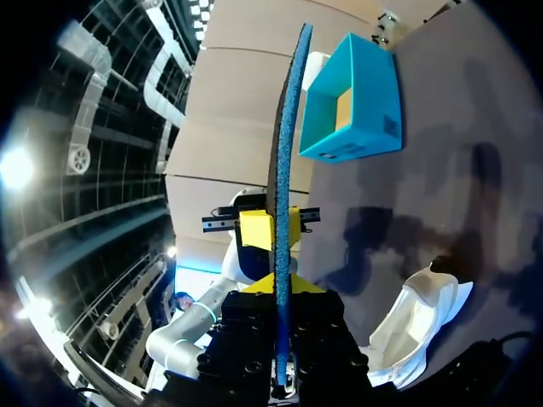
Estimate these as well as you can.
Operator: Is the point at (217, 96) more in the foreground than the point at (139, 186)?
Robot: yes
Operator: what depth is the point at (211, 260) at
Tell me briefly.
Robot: That's 1.94 m.
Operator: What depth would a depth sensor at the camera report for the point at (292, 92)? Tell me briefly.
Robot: Somewhere near 0.07 m.
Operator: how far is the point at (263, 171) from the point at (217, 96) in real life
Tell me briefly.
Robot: I get 0.92 m.
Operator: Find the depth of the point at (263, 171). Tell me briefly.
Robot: Approximately 1.64 m.
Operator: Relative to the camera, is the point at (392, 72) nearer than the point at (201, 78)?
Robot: yes
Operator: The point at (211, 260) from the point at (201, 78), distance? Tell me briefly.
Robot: Best guess: 2.01 m.
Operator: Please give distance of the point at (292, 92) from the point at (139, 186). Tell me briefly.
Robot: Approximately 6.14 m.
